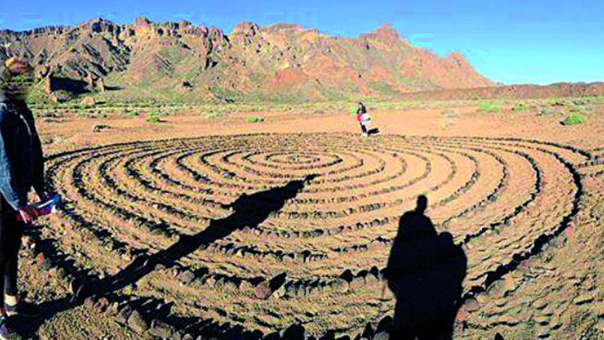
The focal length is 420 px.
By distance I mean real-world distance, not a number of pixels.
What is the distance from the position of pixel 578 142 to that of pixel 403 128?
10598 millimetres

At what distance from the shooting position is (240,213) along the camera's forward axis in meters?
9.18

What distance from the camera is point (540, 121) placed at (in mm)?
24453

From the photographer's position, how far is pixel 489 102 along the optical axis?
5612 centimetres

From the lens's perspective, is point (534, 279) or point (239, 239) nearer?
point (534, 279)

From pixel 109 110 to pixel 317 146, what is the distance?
116ft

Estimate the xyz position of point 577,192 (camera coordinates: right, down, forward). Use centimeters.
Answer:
(653, 54, 999)

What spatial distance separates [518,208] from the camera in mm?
9203

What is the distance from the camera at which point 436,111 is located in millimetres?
38781

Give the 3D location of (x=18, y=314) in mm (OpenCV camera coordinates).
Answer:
(-3332, 1697, 4961)

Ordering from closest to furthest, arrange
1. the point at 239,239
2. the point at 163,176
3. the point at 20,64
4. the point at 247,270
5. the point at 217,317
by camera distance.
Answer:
the point at 20,64 < the point at 217,317 < the point at 247,270 < the point at 239,239 < the point at 163,176

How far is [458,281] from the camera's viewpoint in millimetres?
6125

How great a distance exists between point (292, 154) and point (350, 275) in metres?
10.2

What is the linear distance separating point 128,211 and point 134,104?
63.1m

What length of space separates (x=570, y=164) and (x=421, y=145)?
19.8 ft

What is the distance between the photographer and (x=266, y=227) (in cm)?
849

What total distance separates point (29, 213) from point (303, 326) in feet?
10.7

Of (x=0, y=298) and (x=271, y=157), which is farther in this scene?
(x=271, y=157)

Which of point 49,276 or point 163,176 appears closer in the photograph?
point 49,276

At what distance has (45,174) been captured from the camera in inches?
484

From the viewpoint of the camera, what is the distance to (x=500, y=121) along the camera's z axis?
2577 centimetres

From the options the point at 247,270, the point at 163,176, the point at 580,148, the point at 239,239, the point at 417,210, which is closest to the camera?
the point at 247,270

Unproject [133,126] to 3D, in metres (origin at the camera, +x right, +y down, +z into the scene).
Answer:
(-10.87, -2.79, 27.19)
